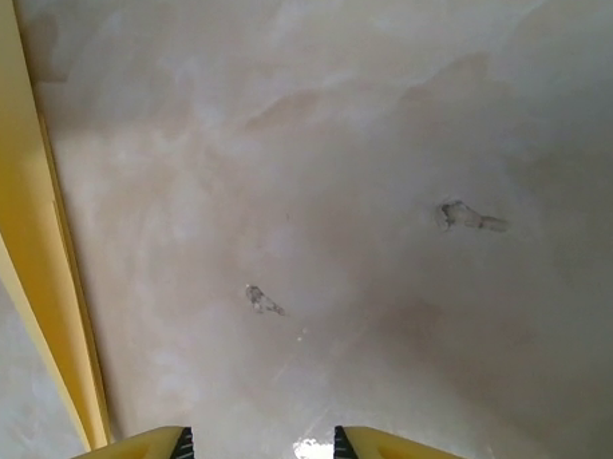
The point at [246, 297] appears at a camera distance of 0.136 metres.
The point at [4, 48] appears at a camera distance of 0.190 metres.
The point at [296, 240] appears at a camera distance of 0.128 metres.
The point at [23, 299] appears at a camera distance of 0.185 metres.
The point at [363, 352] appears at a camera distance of 0.119 metres.
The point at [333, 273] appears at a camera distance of 0.123 metres.
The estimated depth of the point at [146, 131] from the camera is 0.154 metres.
